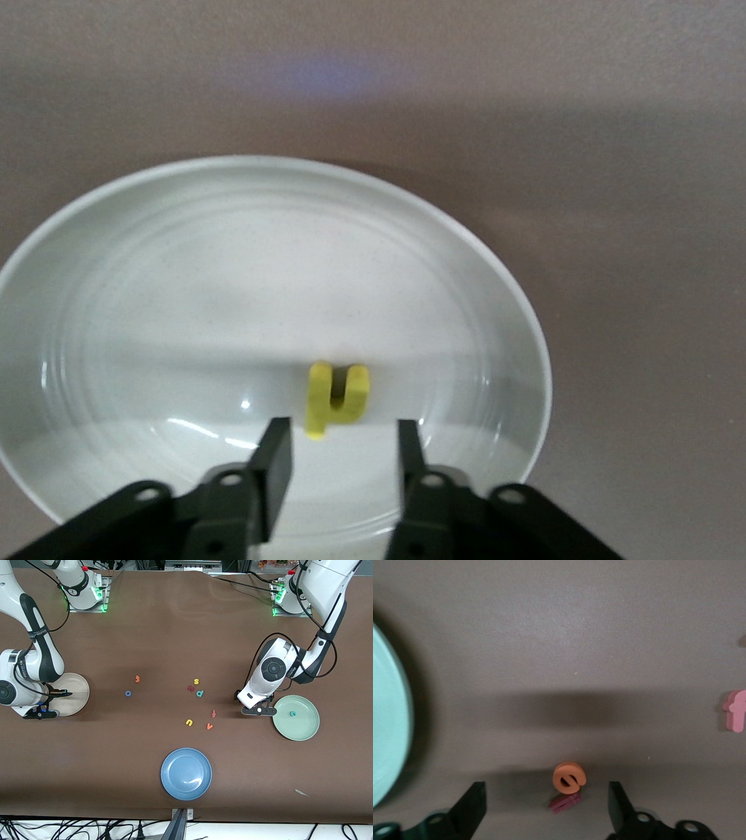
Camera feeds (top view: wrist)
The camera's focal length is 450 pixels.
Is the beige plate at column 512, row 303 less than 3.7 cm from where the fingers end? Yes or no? No.
